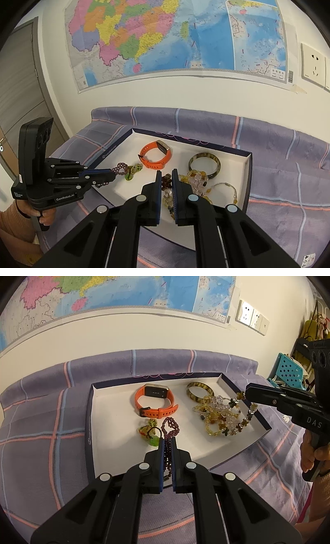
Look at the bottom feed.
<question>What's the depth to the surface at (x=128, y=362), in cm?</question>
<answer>Estimated at 27.7 centimetres.</answer>
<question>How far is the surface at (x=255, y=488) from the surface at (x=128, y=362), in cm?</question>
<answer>Roughly 35.4 centimetres.</answer>
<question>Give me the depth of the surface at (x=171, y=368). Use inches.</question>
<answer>Around 13.1 inches.</answer>
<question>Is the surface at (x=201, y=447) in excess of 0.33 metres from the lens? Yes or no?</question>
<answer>no</answer>
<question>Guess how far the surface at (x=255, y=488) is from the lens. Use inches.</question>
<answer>The camera is 5.1 inches from the surface at (x=255, y=488).</answer>
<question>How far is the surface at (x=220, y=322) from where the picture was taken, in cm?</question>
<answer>Its depth is about 30.0 centimetres.</answer>
